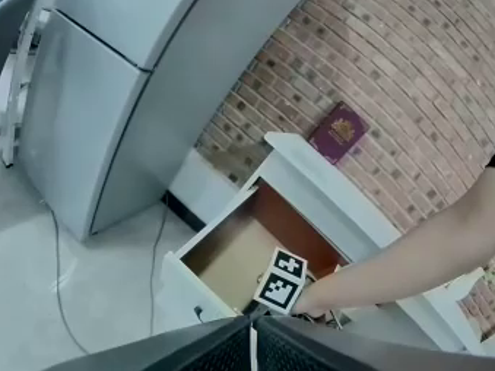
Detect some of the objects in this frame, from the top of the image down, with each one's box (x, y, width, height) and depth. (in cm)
maroon passport: [310, 102, 58, 63]; 82.0 cm
white drawer cabinet: [158, 133, 325, 220]; 47.2 cm
white table: [156, 133, 329, 222]; 42.4 cm

